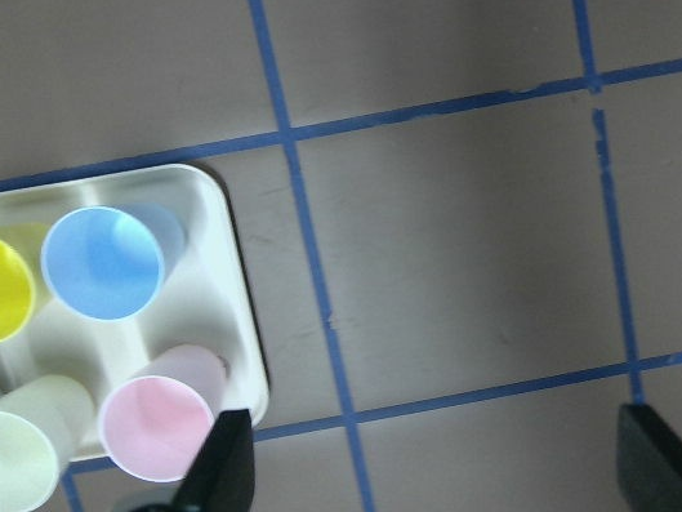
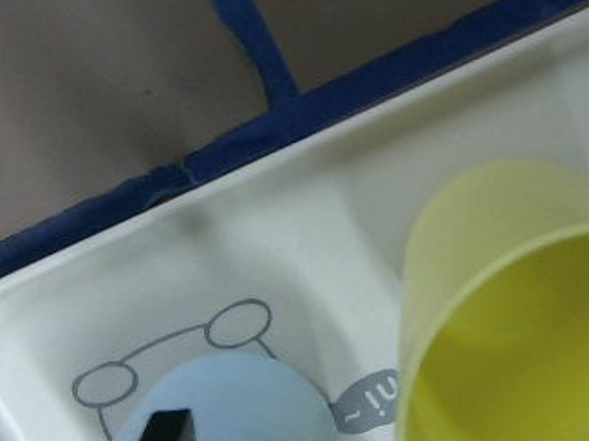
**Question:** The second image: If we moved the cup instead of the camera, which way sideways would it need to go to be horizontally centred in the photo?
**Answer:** left

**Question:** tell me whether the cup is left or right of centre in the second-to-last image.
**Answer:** left

